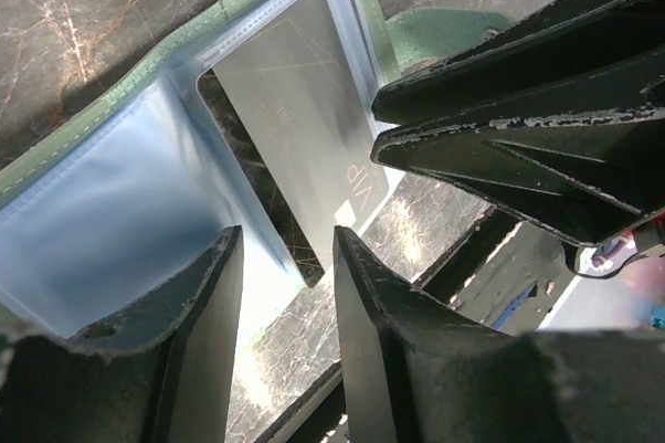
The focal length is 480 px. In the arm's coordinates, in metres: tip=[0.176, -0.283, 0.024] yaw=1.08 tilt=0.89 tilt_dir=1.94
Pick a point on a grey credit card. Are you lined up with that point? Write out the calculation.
Grey credit card: pixel (284, 73)
Where the gripper would land if it went straight down: (270, 231)
Error right in the picture: about 0.005 m
Error up in the picture: about 0.050 m
Picture right, in the arm's axes = (cos(yaw), sin(yaw)) = (cos(1.08), sin(1.08)) = (0.471, 0.882)
Picture up, in the arm's axes = (-sin(yaw), cos(yaw)) = (-0.882, 0.471)
Move = error right * picture right + error up * picture up = 0.005 * (0.471, 0.882) + 0.050 * (-0.882, 0.471) = (-0.042, 0.028) m
Goal = tip + move = (0.176, -0.283) + (-0.042, 0.028) = (0.134, -0.255) m
Length of the move = sqrt((-0.042)^2 + 0.028^2) = 0.050 m
Lined up (within 0.02 m)? 0.050 >= 0.02, so no
